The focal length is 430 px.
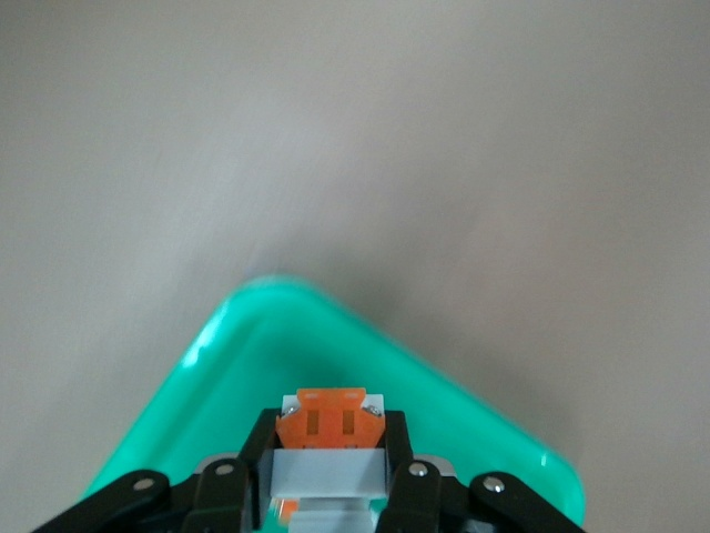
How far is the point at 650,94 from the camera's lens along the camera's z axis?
31.2cm

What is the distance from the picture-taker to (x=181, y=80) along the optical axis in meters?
0.238

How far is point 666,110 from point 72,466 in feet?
1.476

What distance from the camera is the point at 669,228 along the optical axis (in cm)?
31.7

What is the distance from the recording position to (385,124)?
26.6cm

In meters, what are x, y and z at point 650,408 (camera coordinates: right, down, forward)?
(0.216, 0.101, 0.315)

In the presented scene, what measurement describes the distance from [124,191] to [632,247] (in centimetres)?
33.6

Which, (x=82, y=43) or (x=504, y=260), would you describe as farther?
(x=504, y=260)

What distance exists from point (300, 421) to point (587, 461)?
253 mm

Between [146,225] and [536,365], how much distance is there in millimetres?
260

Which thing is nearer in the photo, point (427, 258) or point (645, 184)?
point (427, 258)

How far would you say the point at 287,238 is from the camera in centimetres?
25.3

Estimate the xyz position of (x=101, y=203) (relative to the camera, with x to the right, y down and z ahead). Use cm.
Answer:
(-13.8, -3.6, 22.9)

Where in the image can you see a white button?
(330, 474)

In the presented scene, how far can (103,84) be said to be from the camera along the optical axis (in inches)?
9.00

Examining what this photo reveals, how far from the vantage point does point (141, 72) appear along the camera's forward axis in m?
0.233

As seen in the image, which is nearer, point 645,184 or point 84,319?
point 84,319

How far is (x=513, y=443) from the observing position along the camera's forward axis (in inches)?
10.12
